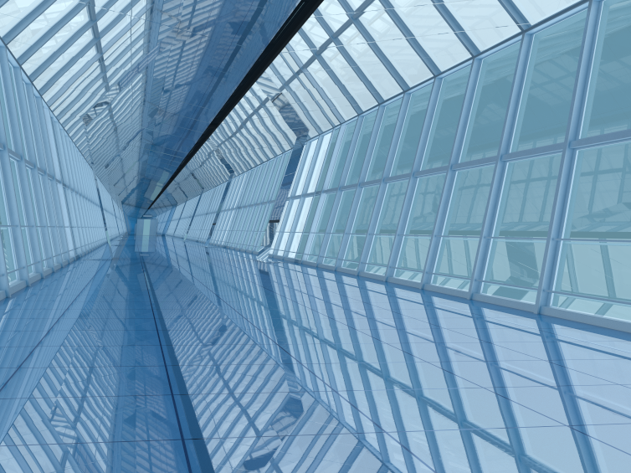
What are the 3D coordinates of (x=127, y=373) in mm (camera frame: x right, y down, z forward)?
(-1284, 886, 5327)

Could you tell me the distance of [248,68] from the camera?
38.3 feet

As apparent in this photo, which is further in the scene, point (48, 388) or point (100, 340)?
point (100, 340)

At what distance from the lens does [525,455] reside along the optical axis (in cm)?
372

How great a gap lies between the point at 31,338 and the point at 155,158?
24266 millimetres

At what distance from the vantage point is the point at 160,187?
49.4 m

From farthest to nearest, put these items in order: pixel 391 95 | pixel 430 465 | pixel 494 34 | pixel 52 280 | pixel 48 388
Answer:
pixel 391 95 → pixel 52 280 → pixel 494 34 → pixel 48 388 → pixel 430 465

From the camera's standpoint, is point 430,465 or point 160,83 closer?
point 430,465

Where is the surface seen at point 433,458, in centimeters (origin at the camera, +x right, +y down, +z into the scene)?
(52, 93, 362)

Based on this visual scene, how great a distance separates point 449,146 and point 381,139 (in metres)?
3.64

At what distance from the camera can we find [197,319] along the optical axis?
8482 millimetres

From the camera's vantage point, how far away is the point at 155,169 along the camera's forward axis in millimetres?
35616

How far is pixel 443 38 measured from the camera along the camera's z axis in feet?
38.3

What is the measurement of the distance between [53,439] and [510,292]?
3392 cm

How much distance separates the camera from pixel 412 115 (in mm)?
37087

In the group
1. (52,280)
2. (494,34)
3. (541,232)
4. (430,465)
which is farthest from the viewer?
(541,232)

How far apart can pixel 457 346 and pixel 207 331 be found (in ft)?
7.78

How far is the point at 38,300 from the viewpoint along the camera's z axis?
10.1 metres

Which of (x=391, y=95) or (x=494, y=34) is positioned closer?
(x=494, y=34)

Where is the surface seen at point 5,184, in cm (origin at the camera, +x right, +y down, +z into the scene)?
(-523, -84, 1219)

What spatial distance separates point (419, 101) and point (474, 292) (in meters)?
26.7

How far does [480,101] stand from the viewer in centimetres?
3764

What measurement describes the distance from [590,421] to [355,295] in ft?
26.0
